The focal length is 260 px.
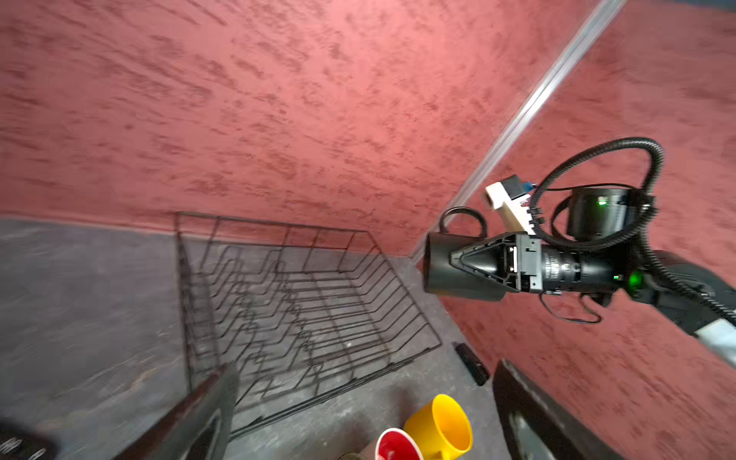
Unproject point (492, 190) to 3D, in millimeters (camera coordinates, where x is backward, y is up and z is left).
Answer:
(-355, 48, -174)

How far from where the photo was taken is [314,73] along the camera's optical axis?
0.478m

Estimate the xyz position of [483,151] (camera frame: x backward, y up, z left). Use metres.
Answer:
(-0.867, 0.242, -0.398)

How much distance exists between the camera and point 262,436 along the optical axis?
0.366 m

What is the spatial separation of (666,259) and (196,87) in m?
0.665

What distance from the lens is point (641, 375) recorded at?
58.6cm

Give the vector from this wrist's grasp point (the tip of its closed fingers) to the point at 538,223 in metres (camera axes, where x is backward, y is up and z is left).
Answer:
(-0.228, 0.056, -0.216)

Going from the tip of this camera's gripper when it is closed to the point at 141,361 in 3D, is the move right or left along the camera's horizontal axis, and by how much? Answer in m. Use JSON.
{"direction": "left", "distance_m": 0.307}

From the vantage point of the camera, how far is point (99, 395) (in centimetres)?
31.0

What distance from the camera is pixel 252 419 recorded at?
37.6 centimetres

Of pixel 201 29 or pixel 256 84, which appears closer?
pixel 201 29

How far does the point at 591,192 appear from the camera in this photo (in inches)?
12.01

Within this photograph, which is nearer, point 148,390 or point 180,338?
point 148,390

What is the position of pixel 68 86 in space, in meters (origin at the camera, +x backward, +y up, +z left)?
(-0.357, 0.183, 0.411)

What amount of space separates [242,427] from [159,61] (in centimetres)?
50.7

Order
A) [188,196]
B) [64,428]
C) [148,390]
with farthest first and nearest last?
[188,196] > [148,390] > [64,428]

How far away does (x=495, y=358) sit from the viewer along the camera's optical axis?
2.678 feet

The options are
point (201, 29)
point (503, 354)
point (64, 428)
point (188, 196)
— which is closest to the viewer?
point (64, 428)

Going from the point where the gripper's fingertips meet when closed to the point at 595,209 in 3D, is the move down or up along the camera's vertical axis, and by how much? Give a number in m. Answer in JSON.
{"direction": "up", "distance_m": 0.072}

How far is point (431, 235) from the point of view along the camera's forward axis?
346 mm

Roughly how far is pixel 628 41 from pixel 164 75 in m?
1.055

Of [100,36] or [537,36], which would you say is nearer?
[100,36]

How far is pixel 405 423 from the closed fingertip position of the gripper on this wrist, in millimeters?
498

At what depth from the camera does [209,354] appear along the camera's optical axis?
405 millimetres

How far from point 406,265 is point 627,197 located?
0.711 meters

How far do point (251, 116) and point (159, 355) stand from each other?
38.8cm

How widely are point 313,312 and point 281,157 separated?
322 millimetres
